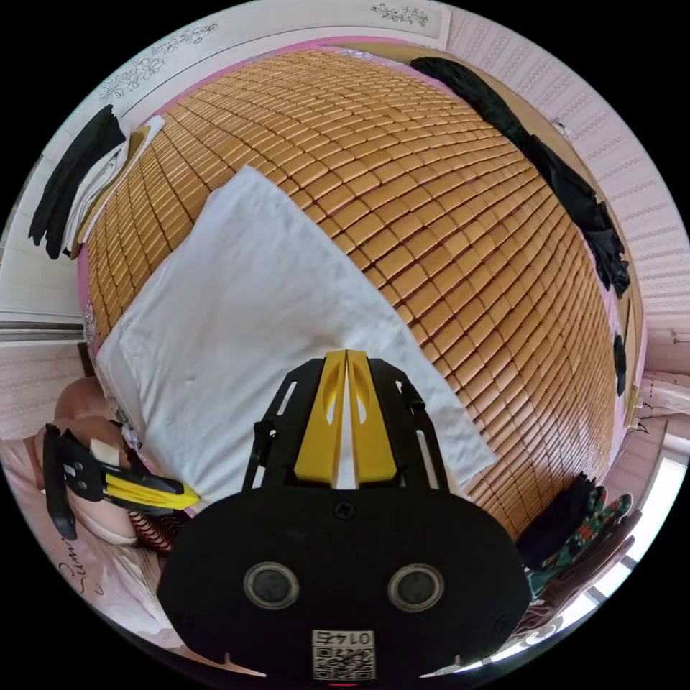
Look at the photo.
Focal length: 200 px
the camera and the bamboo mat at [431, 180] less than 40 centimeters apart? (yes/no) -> Yes
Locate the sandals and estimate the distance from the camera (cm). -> No sandals visible
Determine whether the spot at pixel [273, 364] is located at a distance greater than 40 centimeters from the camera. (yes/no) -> No
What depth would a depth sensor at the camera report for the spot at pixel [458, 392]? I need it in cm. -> 20.9 centimeters
